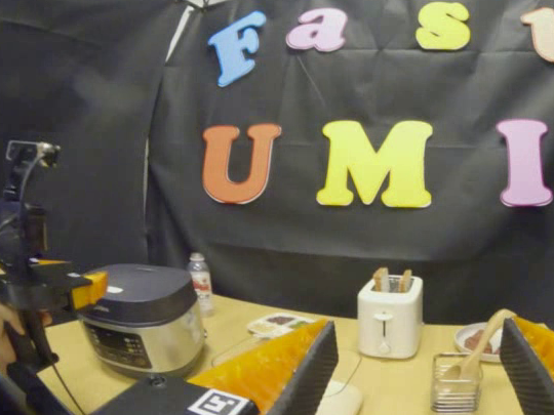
distance the toaster seen at <388, 317> and the surface at <552, 262>
Around 58.9 cm, point to point.

Locate a shallow white dish and estimate the distance from the camera (centimetres).
<333, 408>, 39.8 cm

Measure how far the surface at <242, 148> and the surface at <253, 13> are from each other.
Estimated: 66.3 cm.

how far away is the surface at <371, 346> from the camera in this shot
I'd say 61.5 cm.

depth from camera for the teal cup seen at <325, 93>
I can't tell, because I don't see any teal cup.

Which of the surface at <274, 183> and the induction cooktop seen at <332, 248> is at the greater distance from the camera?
I can't spot any induction cooktop.

